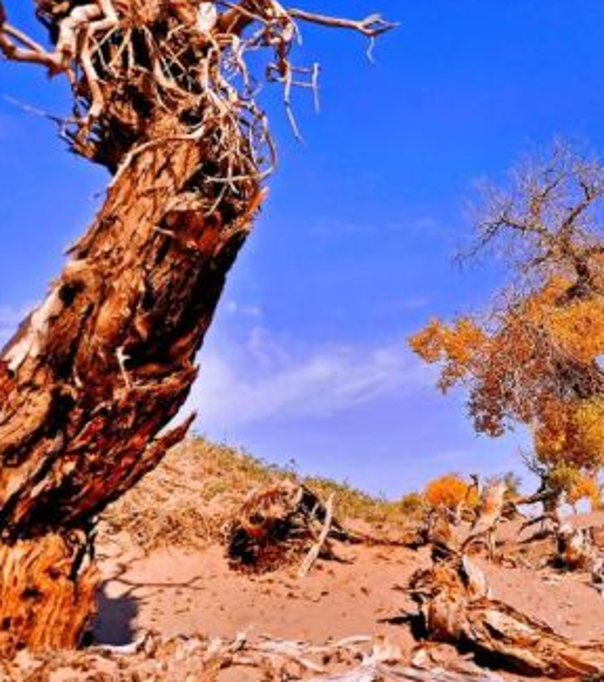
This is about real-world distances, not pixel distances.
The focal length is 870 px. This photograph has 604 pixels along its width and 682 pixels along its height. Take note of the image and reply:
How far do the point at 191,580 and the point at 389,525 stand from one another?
175 inches

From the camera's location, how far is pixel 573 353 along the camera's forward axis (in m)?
20.4

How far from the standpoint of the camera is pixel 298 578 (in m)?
10.9

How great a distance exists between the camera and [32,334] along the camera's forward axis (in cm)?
647

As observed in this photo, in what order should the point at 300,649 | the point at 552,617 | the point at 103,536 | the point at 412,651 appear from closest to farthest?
the point at 300,649 → the point at 412,651 → the point at 552,617 → the point at 103,536

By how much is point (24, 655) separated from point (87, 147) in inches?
157

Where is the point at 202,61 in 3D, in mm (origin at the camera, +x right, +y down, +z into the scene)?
(-821, -2262, 7135)

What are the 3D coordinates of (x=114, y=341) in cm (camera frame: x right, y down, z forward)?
(-145, 0, 661)

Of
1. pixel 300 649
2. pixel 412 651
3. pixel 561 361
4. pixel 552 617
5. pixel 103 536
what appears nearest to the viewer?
pixel 300 649

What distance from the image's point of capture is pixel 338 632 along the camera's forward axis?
882 centimetres

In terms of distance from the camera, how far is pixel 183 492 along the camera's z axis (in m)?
14.0

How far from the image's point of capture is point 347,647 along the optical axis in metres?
6.89

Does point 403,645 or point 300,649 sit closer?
point 300,649

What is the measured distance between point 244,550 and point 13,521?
5471mm

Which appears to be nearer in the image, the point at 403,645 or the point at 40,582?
the point at 40,582

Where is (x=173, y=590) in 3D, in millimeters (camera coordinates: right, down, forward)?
(-1645, 3180, 10842)

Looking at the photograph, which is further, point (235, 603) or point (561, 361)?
point (561, 361)

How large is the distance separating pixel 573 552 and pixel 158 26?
9428 millimetres

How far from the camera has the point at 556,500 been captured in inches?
741

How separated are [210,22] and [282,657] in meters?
5.07

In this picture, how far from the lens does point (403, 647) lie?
7.99 meters

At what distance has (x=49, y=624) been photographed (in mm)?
6575

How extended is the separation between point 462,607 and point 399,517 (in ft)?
29.1
